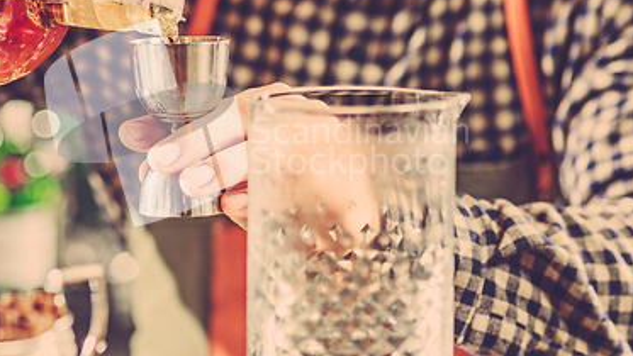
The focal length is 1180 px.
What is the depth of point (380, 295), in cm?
40.9
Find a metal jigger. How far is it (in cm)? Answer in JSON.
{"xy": [179, 105], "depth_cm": 50.5}
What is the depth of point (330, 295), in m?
0.408
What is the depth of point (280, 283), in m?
0.412
